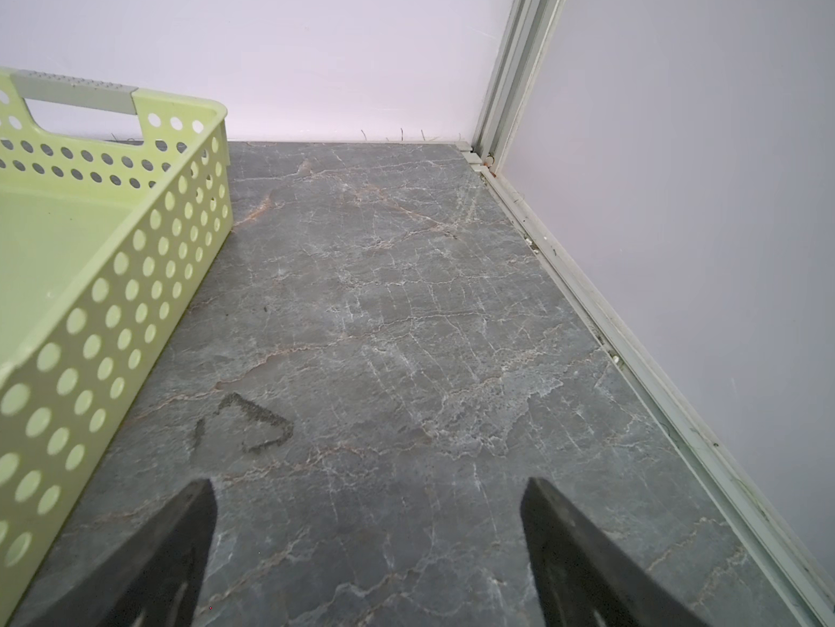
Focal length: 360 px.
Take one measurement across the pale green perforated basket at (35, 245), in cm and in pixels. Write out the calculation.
Physical span ~ 26.0 cm
Edge pixels: (39, 73), (39, 562)
Span in pixels = 562 - 73 = 489 px
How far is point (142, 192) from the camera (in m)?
0.27
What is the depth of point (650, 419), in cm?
21.5
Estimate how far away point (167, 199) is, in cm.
17.4
